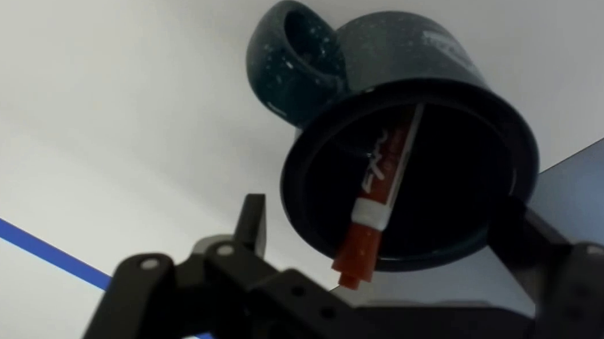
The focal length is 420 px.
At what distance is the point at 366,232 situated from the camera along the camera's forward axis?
0.19m

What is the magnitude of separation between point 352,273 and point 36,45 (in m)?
0.22

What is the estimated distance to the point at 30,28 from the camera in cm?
23.4

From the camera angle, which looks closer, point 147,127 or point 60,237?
point 147,127

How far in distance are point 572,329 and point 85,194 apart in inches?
12.52

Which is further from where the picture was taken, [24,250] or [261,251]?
[24,250]

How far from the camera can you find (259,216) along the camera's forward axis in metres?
0.14

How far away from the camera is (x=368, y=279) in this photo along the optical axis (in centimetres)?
19.2

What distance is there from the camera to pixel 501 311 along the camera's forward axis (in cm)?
9.7

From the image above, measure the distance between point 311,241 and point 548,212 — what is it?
8.11 inches

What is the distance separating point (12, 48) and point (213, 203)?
15.9 cm

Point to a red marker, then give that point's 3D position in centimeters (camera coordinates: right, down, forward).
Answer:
[379, 189], at (3.6, 0.9, 19.6)

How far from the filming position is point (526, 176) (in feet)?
0.56

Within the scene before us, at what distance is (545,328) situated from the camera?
0.08 meters

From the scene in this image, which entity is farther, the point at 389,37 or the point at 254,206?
the point at 389,37

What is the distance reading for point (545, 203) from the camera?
1.001 feet

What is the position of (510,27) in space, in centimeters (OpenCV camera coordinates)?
(11.2, -7.7, 22.6)

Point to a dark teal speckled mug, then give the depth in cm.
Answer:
(403, 52), 17.3 cm

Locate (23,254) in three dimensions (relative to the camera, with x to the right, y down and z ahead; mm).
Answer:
(-243, 74, 364)
